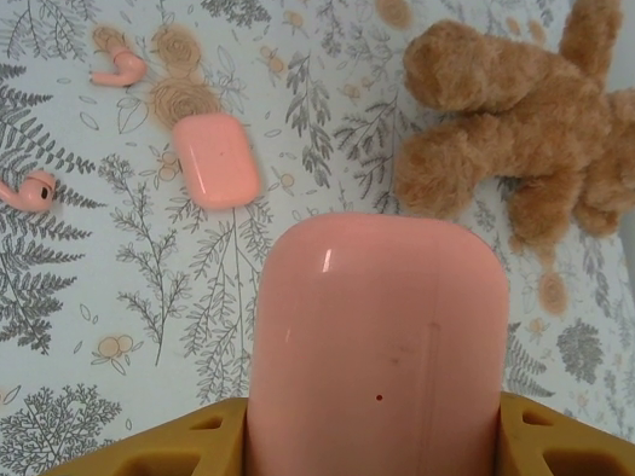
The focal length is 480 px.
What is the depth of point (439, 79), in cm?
30.5
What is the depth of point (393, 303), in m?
0.08
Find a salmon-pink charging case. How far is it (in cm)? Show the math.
Position in the image: (382, 324)
Opposite edges: (252, 370), (499, 393)
Size in the image = sqrt((499 - 252)^2 + (393 - 370)^2) = 248 px
Actual size ≈ 4.3 cm
Depth = focal length * actual size / size in the image = 480 * 4.3 / 248 = 8.3 cm
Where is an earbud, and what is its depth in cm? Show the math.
Position in the image: (132, 68)
Opposite edges: (110, 84), (134, 54)
Size in the image = sqrt((134 - 110)^2 + (84 - 54)^2) = 38 px
Actual size ≈ 2.3 cm
Depth = focal length * actual size / size in the image = 480 * 2.3 / 38 = 29.1 cm
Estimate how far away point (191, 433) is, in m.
0.08
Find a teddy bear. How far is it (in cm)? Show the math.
Position in the image: (587, 150)
Opposite edges: (504, 38), (550, 246)
Size in the image = sqrt((550 - 504)^2 + (246 - 38)^2) = 213 px
Actual size ≈ 17.6 cm
Depth = focal length * actual size / size in the image = 480 * 17.6 / 213 = 39.7 cm
